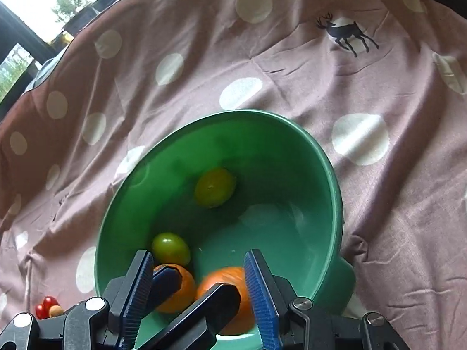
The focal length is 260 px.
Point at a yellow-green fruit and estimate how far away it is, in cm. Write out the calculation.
Pixel: (216, 185)
Edges: (198, 204), (230, 172)
Size in the image = sqrt((230 - 198)^2 + (204 - 172)^2) = 45 px
True size: about 4.5 cm
Distance from the camera = focal length * true size / size in the image = 260 * 4.5 / 45 = 26.0 cm
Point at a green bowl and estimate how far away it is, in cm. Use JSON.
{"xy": [283, 210], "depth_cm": 21.6}
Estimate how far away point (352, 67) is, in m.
0.260
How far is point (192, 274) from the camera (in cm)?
23.6
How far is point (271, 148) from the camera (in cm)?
20.9
